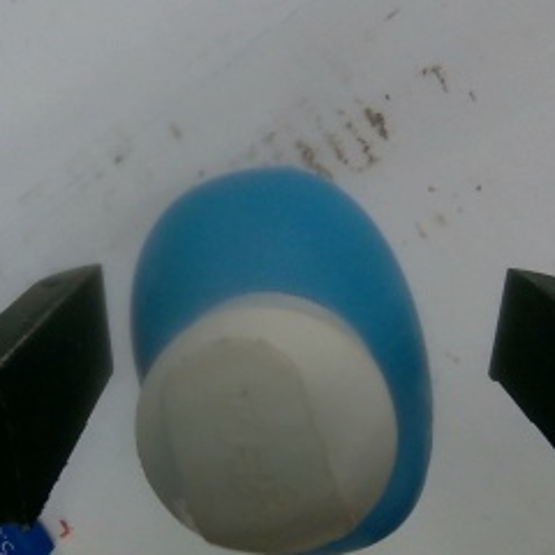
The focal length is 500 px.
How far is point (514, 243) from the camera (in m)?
0.234
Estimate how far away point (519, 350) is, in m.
0.098
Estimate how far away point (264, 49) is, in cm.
23.2
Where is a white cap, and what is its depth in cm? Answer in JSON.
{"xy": [267, 431], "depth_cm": 5.4}
